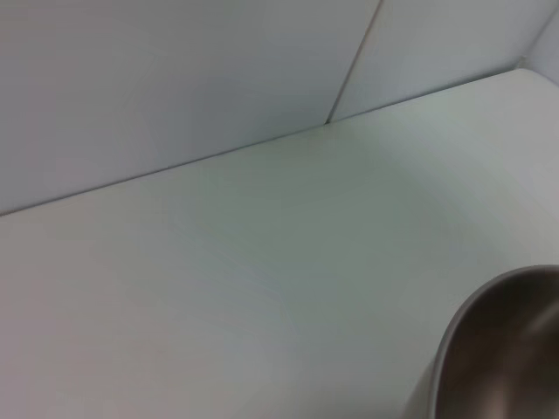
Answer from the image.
Of the spot at pixel x=412, y=113 and the spot at pixel x=156, y=157, the one sitting further away is the spot at pixel x=412, y=113.
The spot at pixel x=43, y=138 appears at a camera distance of 28.4 centimeters.
The spot at pixel x=368, y=275 sits 35.0 centimeters from the camera.
The distance from the camera to the spot at pixel x=69, y=158 is 30.5 centimeters.
The real-world distance between the spot at pixel x=512, y=281 and the spot at pixel x=156, y=157 is approximately 22.5 centimeters.
